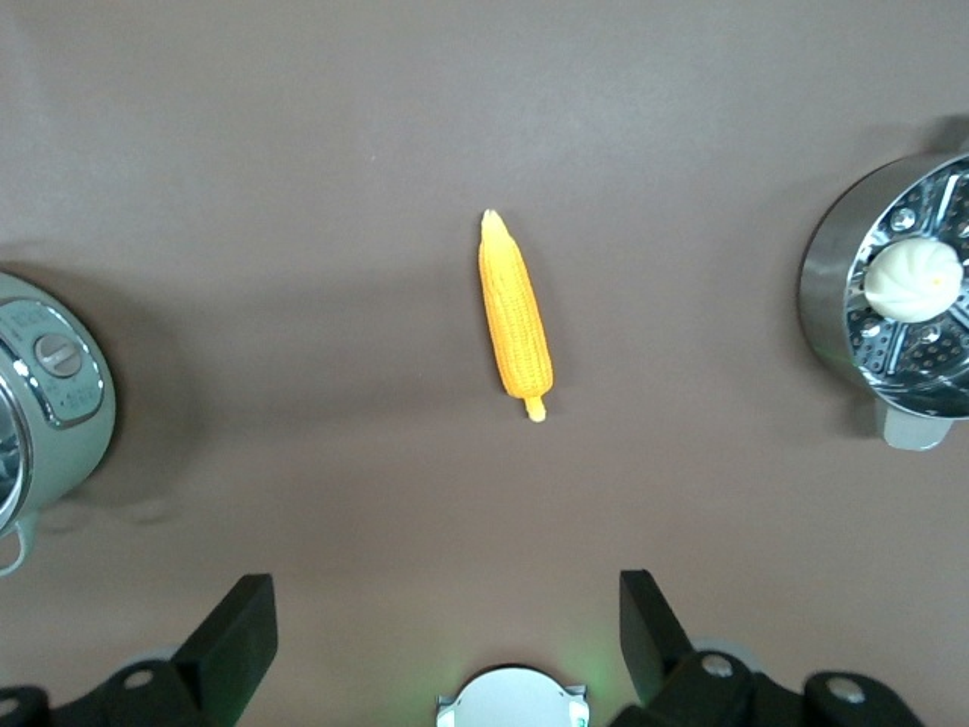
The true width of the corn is 4.8 cm.
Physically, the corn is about 21.1 cm in length.
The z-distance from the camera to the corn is 54.0 cm.
